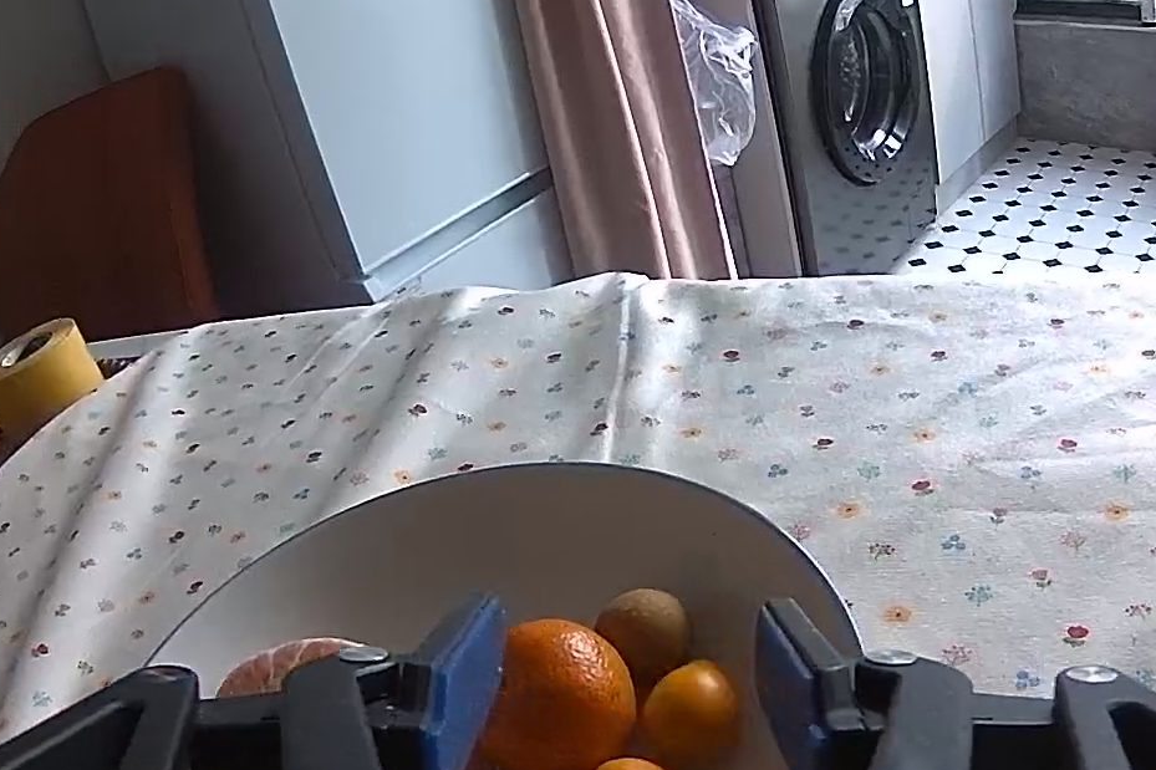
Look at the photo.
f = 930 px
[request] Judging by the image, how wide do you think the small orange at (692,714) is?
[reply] Approx. 1.0 in
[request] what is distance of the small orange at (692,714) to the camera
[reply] Approx. 8.3 in
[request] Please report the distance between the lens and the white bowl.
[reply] Approx. 10.9 in
